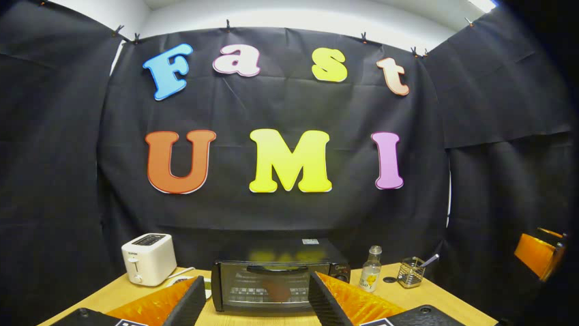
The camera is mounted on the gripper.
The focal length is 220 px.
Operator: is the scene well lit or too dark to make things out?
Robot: well lit, things are easy to see
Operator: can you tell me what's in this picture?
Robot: a wooden table with a white toaster, a black toaster oven, a clear bottle and a small wire holder, in front of black curtains with big colorful letters on them.
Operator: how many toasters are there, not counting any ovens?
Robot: just one
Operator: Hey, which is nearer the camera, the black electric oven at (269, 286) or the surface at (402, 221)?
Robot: the black electric oven at (269, 286)
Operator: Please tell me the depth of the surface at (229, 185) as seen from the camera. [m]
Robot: around 0.794 metres
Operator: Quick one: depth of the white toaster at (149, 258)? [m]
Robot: around 0.462 metres
